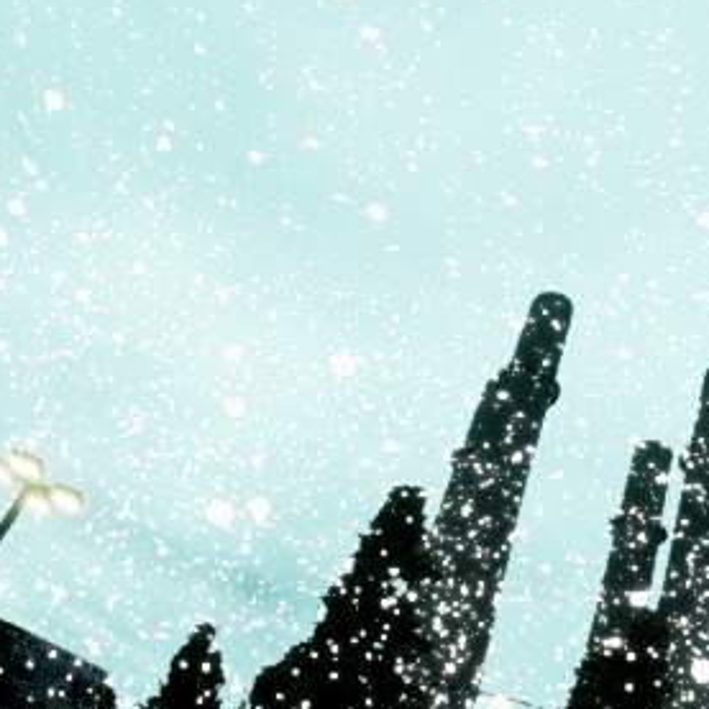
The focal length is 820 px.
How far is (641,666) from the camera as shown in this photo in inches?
984

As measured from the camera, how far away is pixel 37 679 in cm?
2365

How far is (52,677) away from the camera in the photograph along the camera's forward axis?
25.1 meters

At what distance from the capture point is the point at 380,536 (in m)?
29.5

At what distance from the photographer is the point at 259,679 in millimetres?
28870

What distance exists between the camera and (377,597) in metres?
29.3

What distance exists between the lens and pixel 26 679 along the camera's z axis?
22.7 m

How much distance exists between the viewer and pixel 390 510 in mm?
29828

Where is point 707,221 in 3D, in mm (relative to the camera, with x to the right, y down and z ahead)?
(1883, -666, 4659)

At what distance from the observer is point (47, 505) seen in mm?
18984
